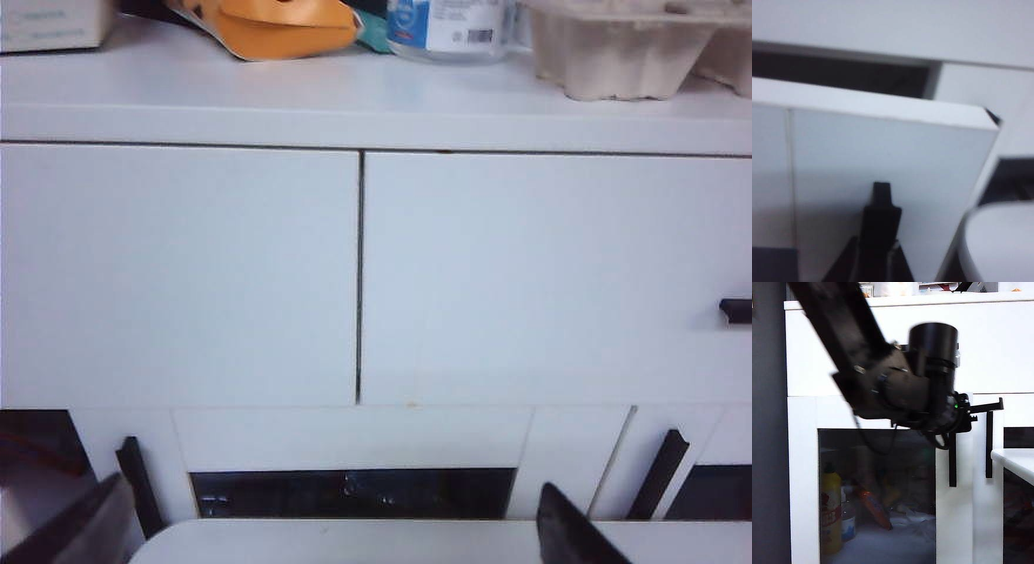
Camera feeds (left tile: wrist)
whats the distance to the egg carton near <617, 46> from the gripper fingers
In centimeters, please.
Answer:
roughly 26 cm
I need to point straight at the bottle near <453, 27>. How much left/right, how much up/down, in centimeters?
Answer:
It needs 5 cm right and 4 cm up.
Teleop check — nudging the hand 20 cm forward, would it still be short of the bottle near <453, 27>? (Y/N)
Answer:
Y
